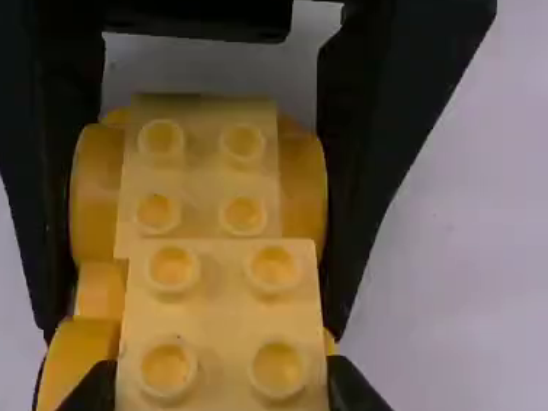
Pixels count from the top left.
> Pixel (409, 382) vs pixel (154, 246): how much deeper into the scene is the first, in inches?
2 inches.
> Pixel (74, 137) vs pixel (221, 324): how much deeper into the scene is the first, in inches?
1 inch.
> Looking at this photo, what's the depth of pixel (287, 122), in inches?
5 inches.
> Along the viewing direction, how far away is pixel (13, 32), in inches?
4 inches.
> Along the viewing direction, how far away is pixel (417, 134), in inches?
4 inches.
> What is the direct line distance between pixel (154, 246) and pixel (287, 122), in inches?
2 inches.
